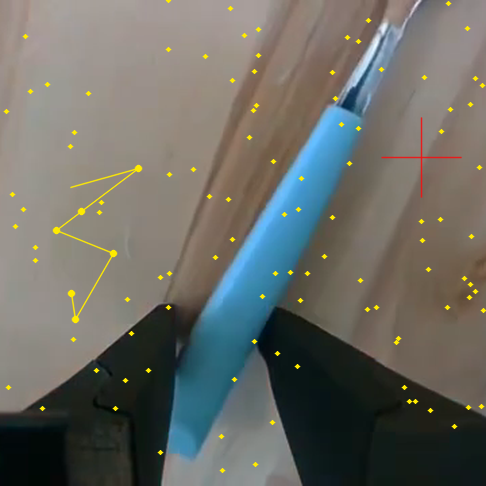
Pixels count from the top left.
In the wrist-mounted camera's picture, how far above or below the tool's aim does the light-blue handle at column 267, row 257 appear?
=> 0.022 m up.
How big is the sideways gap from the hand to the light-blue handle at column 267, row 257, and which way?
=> 0.008 m to the right.
